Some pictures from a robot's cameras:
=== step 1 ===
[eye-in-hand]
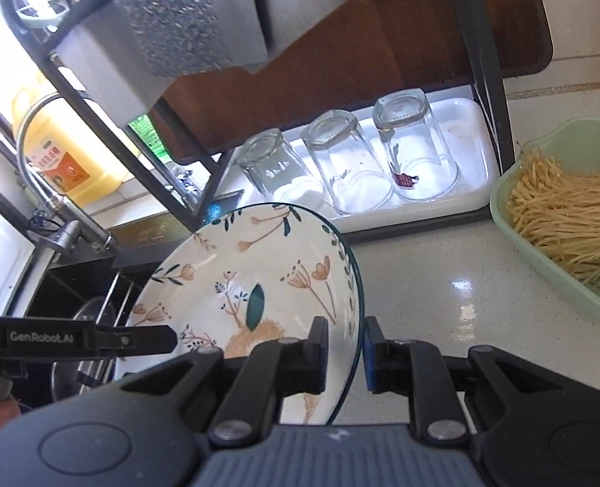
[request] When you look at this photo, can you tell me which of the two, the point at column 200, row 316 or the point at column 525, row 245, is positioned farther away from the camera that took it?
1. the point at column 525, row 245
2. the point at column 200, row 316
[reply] 2
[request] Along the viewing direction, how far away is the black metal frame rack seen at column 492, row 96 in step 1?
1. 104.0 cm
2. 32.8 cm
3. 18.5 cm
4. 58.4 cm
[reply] 3
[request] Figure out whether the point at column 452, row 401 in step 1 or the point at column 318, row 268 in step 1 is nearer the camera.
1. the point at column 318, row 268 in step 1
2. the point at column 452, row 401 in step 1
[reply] 2
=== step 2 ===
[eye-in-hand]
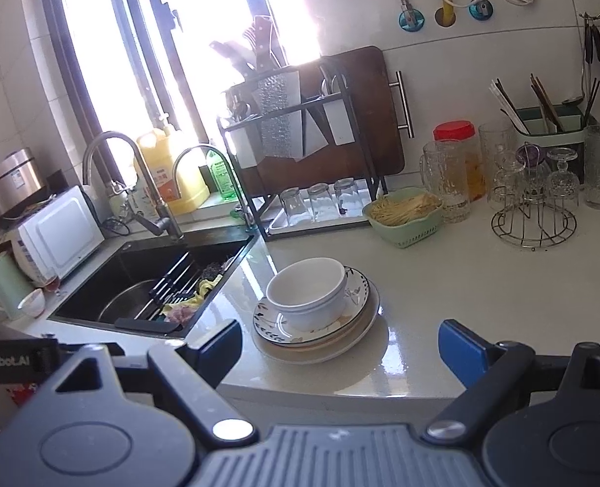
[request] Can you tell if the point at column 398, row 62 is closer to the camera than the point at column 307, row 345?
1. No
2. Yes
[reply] 1
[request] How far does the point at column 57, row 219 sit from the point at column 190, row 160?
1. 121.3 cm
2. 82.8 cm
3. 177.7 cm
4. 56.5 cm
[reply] 4
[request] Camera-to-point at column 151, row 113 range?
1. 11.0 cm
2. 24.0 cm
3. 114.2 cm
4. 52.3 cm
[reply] 3
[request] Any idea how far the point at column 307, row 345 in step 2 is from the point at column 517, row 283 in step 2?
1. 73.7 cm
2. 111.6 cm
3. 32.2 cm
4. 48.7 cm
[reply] 3
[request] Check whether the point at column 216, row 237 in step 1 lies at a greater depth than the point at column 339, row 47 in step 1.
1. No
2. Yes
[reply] 1
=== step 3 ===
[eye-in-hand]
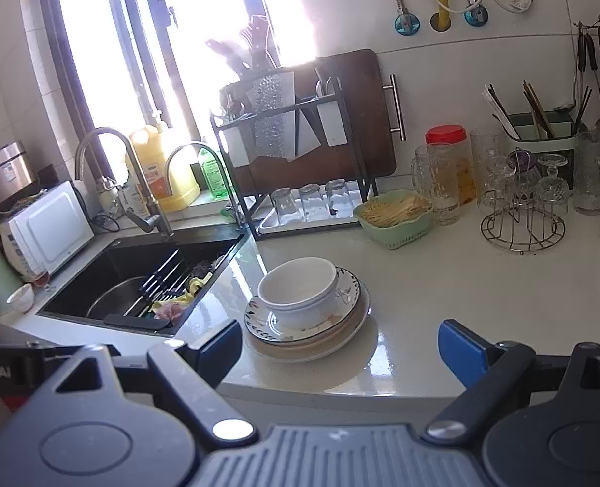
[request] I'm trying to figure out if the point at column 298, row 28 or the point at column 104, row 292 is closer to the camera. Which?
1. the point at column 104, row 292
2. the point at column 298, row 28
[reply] 2
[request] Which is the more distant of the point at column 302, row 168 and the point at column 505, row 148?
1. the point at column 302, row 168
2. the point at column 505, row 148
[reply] 1
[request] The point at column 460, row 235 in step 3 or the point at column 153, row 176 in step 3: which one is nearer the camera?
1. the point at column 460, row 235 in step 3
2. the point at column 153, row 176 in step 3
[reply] 1
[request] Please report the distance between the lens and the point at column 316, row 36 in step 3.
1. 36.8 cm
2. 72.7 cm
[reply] 2
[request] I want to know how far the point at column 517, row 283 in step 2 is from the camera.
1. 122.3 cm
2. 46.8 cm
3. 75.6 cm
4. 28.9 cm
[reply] 2
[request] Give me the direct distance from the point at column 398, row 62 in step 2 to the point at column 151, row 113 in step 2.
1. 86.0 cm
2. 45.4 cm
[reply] 1
